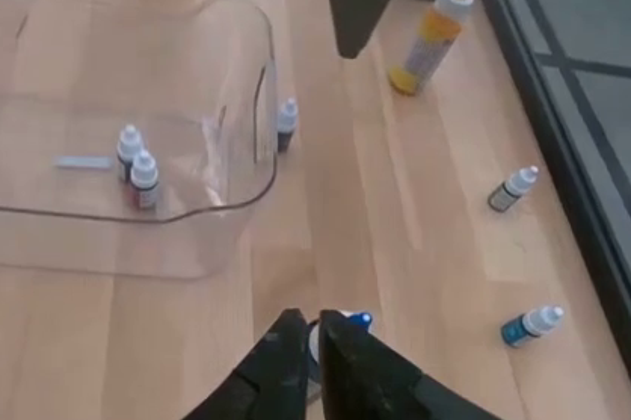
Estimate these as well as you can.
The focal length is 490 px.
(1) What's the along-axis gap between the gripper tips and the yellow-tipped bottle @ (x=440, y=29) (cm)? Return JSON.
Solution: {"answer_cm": 35.1}
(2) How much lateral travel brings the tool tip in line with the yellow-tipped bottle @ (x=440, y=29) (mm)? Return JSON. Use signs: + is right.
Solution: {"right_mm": 142}
